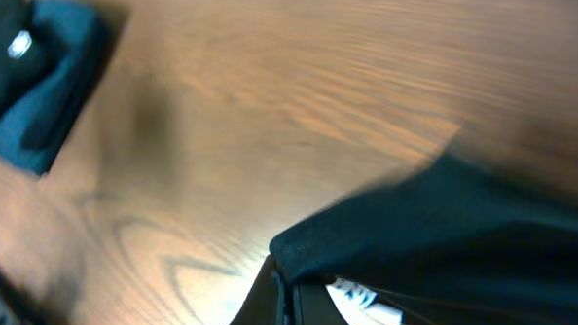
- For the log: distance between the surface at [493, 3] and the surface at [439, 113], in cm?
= 12.4
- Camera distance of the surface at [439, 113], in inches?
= 12.2
